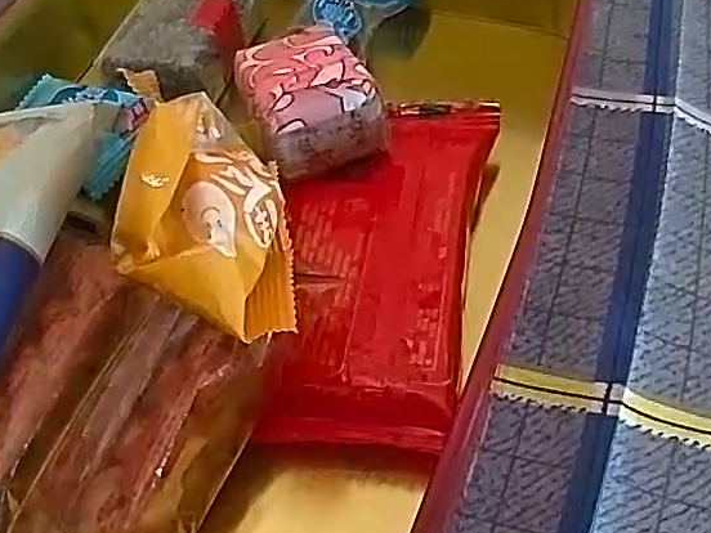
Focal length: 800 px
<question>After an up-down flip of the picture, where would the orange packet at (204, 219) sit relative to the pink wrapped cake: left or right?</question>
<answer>left</answer>
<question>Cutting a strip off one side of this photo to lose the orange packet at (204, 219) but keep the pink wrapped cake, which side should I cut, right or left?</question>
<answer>left</answer>
